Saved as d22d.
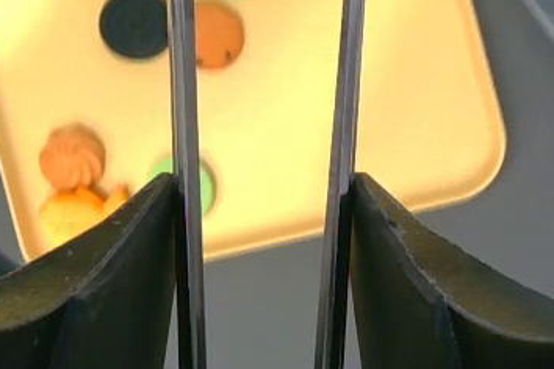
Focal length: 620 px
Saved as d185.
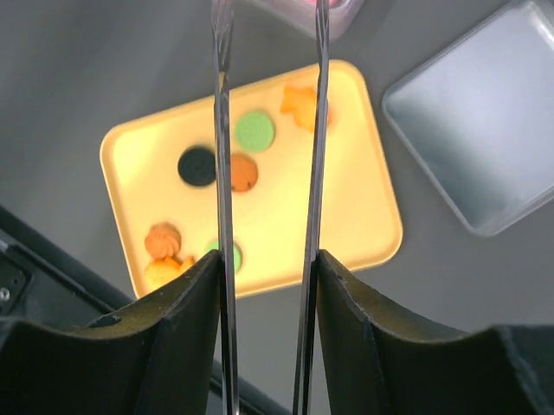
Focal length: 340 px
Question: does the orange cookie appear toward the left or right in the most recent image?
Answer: left

